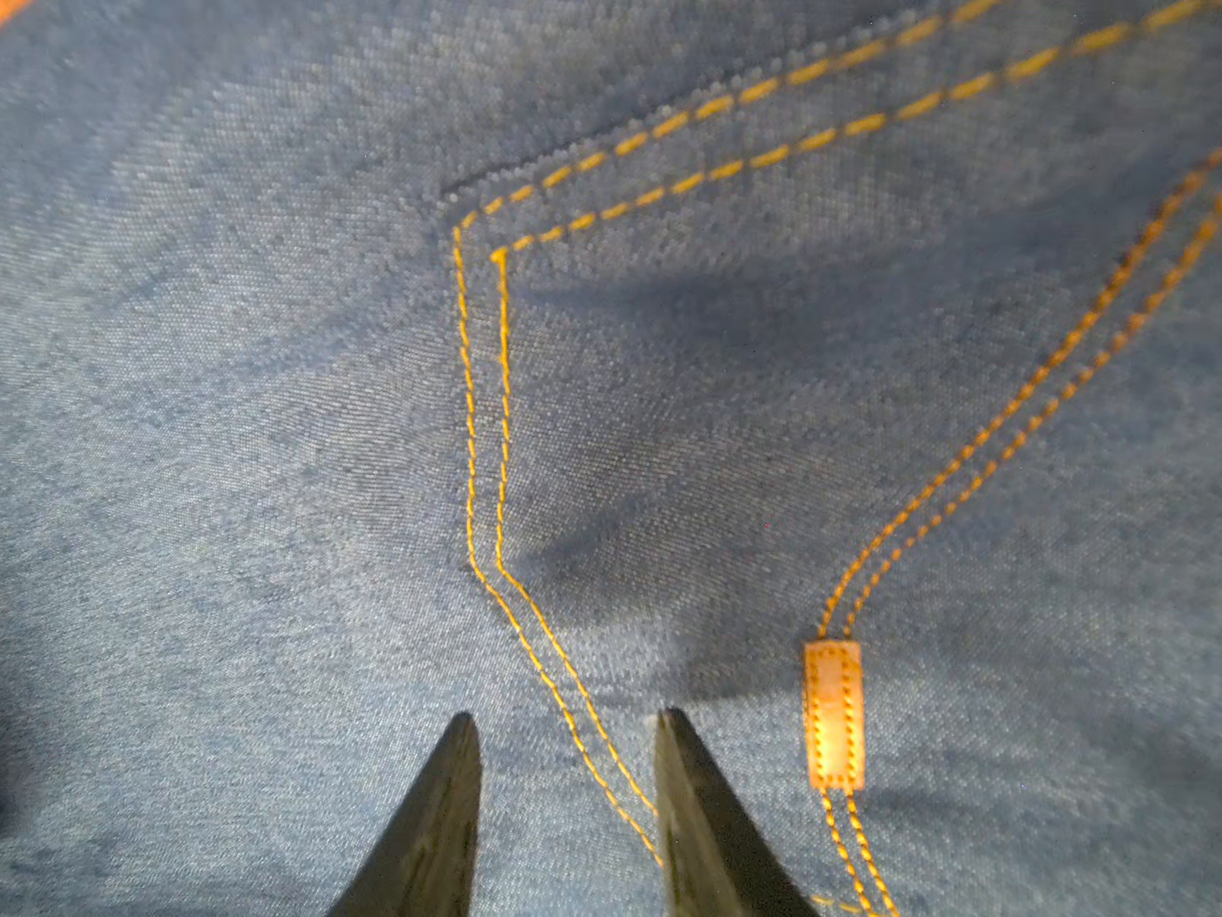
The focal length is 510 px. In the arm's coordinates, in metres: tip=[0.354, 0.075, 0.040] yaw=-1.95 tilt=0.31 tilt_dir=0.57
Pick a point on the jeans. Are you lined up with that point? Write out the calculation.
Jeans: at (793, 224)
Going straight down, the gripper lands at: (580, 679)
Offset right in the picture: about 0.031 m
Offset up in the picture: about 0.082 m
Picture right, in the arm's axes = (cos(yaw), sin(yaw)) = (cos(-1.95), sin(-1.95)) = (-0.370, -0.929)
Picture up, in the arm's axes = (-sin(yaw), cos(yaw)) = (0.929, -0.370)
Move = offset right * picture right + offset up * picture up = 0.031 * (-0.370, -0.929) + 0.082 * (0.929, -0.370) = (0.065, -0.059) m
Goal = tip + move = (0.354, 0.075) + (0.065, -0.059) = (0.419, 0.016) m
Length of the move = sqrt(0.065^2 + (-0.059)^2) = 0.088 m
Lined up (within 0.02 m)? 0.088 >= 0.02, so no
